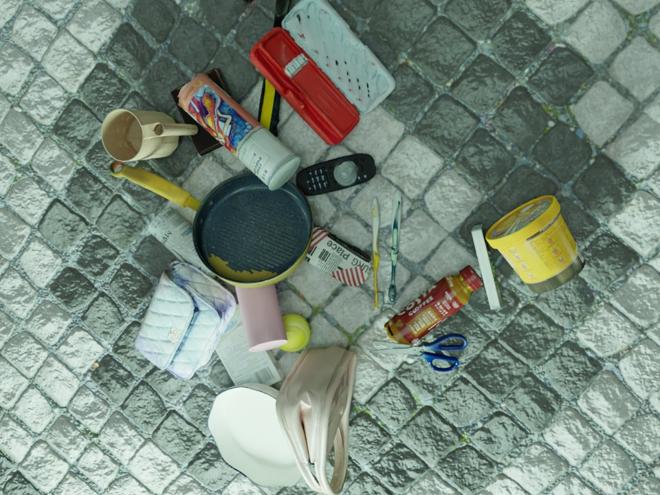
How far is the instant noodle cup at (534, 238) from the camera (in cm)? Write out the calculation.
Edges: (515, 208), (559, 286)
Actual size ≈ 13.8 cm
Size in the image = √((559 − 515)² + (286 − 208)²) = 90 px
Focal length ≈ 630 px
Depth = focal length × actual size ÷ size in the image = 630 × 13.8 ÷ 90 = 96.6 cm
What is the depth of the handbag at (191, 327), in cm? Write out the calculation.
Edges: (208, 275), (158, 368)
Actual size ≈ 18.1 cm
Size in the image = √((208 − 158)² + (368 − 275)²) = 106 px
Depth = focal length × actual size ÷ size in the image = 630 × 18.1 ÷ 106 = 107.6 cm
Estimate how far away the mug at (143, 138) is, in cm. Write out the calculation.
Edges: (102, 123), (197, 132)
Actual size ≈ 15.8 cm
Size in the image = √((197 − 102)² + (132 − 123)²) = 95 px
Depth = focal length × actual size ÷ size in the image = 630 × 15.8 ÷ 95 = 104.8 cm
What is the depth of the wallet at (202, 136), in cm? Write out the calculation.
Edges: (178, 87), (209, 153)
Actual size ≈ 12.4 cm
Size in the image = √((209 − 178)² + (153 − 87)²) = 73 px
Depth = focal length × actual size ÷ size in the image = 630 × 12.4 ÷ 73 = 107.0 cm
